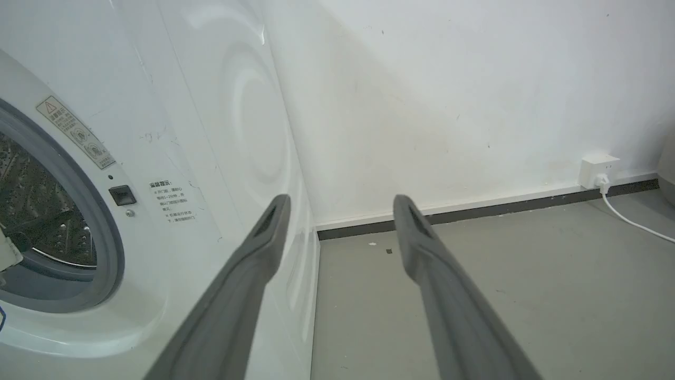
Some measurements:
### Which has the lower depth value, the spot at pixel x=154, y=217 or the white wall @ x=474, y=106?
The spot at pixel x=154, y=217 is the nearer one.

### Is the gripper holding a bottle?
No, it isn't.

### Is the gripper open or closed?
It is open.

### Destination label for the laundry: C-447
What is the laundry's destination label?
The laundry's destination label is C-447.

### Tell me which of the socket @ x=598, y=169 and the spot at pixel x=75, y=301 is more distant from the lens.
The socket @ x=598, y=169, I'd say.

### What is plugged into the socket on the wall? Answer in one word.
Plug

